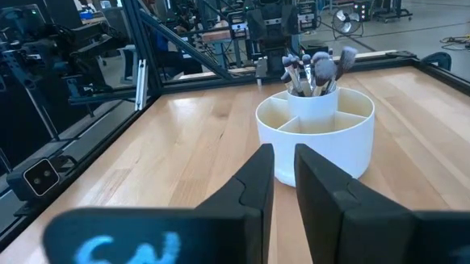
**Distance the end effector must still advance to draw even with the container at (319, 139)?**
about 6.3 inches

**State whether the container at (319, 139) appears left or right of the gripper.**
right

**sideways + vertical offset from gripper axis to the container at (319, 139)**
2.2 inches right, 2.5 inches down

